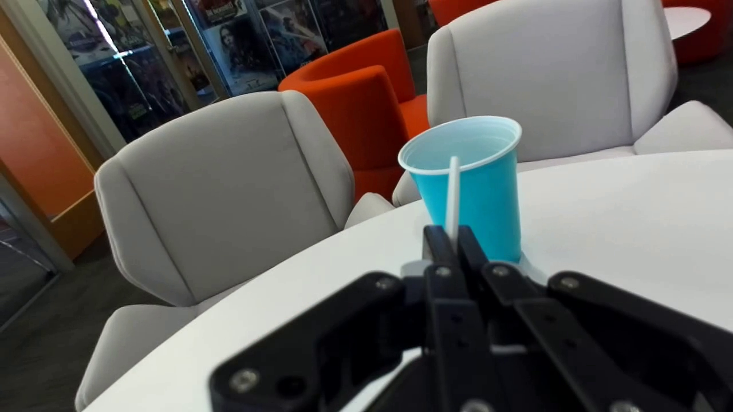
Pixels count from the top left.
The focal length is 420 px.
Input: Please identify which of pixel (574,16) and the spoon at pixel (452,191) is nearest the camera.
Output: the spoon at pixel (452,191)
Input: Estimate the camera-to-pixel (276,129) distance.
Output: 96.5 centimetres
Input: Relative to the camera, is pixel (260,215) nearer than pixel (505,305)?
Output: no
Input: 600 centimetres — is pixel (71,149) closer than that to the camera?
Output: yes
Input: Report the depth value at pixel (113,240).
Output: 90.0 centimetres
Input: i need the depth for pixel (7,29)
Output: 235.9 centimetres
